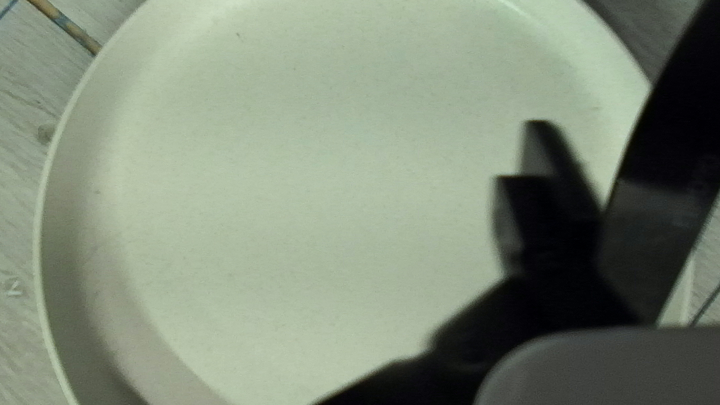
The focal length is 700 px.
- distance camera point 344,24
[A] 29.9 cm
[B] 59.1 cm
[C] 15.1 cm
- [A] 29.9 cm
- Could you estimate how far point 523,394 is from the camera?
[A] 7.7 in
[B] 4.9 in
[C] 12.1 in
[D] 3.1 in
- [D] 3.1 in
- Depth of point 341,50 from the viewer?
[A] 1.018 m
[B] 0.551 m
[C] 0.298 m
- [C] 0.298 m
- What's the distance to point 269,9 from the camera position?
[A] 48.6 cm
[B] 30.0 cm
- [B] 30.0 cm
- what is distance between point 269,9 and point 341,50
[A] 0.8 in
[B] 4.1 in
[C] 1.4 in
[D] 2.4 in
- [C] 1.4 in
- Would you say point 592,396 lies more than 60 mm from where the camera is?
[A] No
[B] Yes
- [B] Yes
